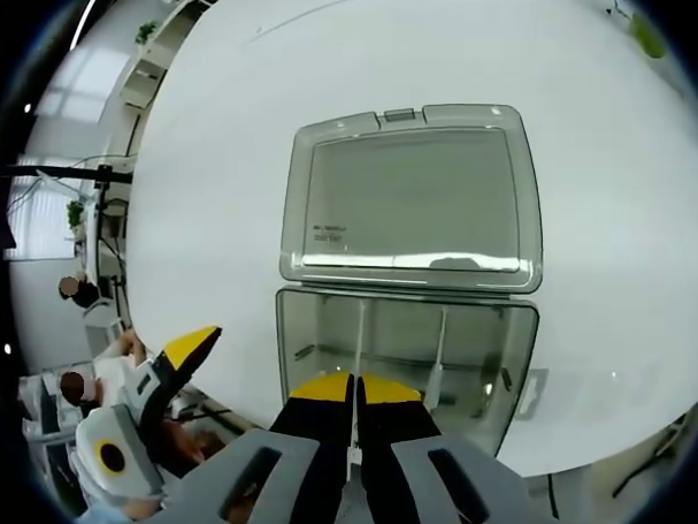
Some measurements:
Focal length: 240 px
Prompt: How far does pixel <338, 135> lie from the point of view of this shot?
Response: roughly 6.4 inches

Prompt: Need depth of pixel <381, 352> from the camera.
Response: roughly 7.1 inches

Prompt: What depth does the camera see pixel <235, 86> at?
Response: roughly 10.1 inches

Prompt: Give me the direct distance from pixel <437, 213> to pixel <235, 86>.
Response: roughly 13.1 inches

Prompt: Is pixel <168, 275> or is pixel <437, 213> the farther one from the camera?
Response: pixel <168, 275>

